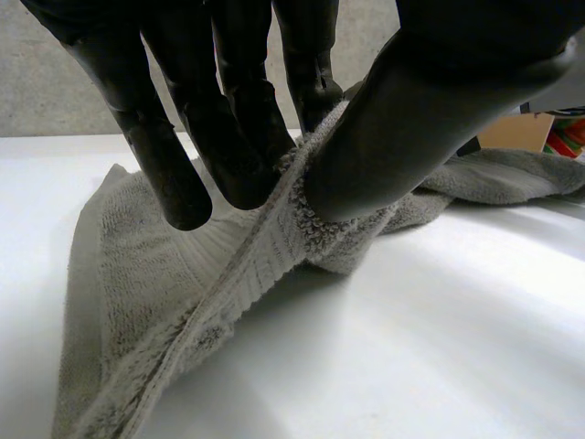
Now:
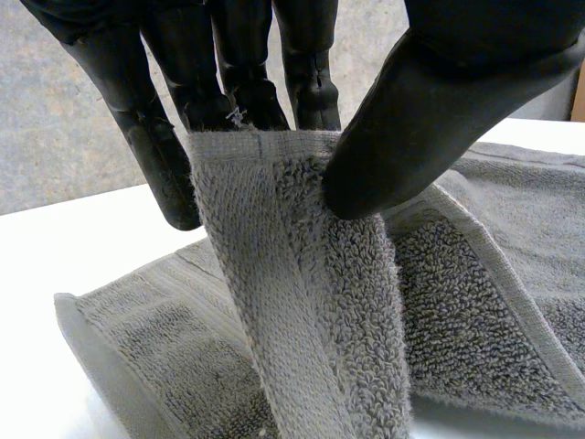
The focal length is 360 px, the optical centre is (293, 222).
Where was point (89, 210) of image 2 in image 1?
out of view
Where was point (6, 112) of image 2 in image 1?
out of view
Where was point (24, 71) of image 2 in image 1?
out of view
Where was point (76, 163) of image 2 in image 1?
out of view
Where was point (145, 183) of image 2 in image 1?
[3, 137]
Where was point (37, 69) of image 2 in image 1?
out of view
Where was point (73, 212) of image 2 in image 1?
out of view
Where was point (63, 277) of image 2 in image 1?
out of view
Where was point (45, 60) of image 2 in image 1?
out of view
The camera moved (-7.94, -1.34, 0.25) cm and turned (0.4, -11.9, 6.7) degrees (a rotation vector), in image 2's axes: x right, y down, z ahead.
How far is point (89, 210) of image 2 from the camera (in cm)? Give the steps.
In image 1: out of view, so can't triangulate
Depth by eye ≈ 55.3 cm
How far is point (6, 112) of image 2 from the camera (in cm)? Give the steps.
In image 1: out of view, so can't triangulate
Depth by eye ≈ 52.6 cm
